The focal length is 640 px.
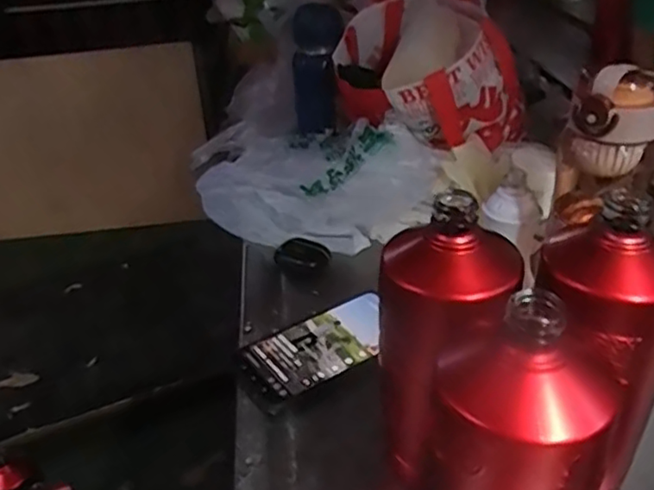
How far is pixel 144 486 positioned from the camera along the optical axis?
4.620ft

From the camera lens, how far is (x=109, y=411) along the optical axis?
1419 mm

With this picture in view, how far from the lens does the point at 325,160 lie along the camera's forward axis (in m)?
0.84

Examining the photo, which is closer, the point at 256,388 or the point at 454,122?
the point at 256,388

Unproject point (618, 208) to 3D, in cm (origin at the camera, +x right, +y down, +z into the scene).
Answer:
(16.5, -2.1, 35.9)

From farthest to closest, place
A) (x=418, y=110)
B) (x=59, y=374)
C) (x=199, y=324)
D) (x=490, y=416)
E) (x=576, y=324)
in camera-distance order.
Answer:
(x=199, y=324) → (x=59, y=374) → (x=418, y=110) → (x=576, y=324) → (x=490, y=416)

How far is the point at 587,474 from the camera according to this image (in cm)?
28.3

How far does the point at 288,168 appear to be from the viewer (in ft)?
2.84

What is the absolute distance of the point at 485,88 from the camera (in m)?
0.78

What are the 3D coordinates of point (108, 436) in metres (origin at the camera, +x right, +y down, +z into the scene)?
(-0.479, 0.421, 1.394)

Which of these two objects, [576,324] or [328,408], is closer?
[576,324]

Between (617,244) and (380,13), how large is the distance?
697 mm

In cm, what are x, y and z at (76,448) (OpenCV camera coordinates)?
(-53.9, 43.7, 136.7)

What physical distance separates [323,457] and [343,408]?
4.7cm

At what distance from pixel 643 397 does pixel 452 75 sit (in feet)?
1.48

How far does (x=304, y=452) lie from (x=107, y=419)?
1.05 m

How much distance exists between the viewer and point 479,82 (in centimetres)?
76.7

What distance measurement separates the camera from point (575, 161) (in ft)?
1.72

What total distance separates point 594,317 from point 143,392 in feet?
4.12

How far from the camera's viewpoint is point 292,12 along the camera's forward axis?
982mm

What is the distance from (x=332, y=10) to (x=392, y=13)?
10.5cm

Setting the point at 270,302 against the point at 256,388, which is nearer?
the point at 256,388

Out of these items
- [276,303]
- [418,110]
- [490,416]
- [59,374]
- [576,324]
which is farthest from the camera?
[59,374]
